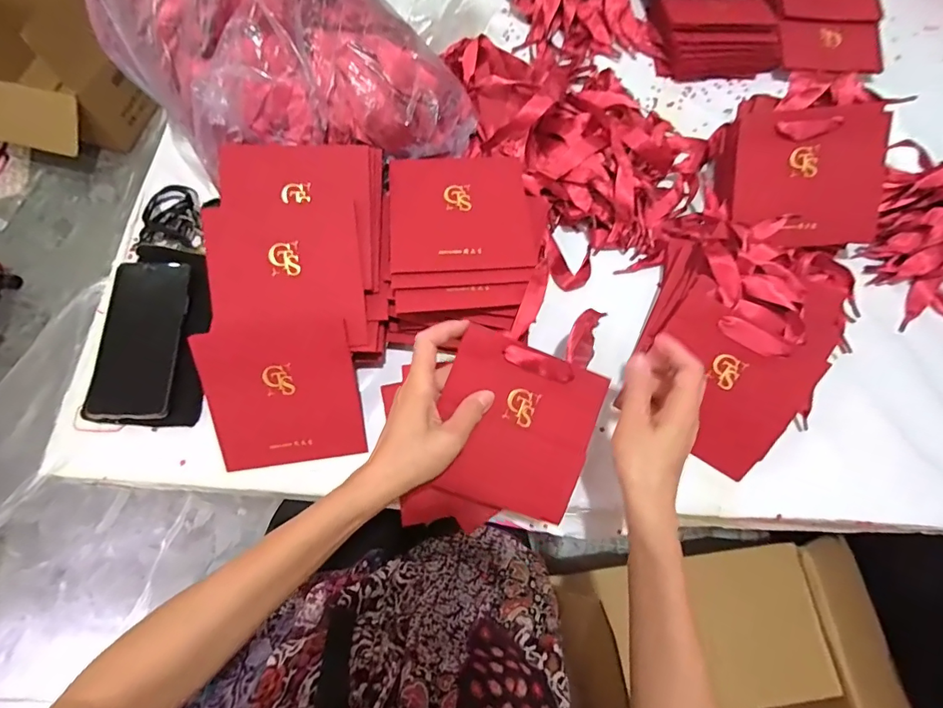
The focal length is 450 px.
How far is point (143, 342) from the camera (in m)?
0.463
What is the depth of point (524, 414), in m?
0.391
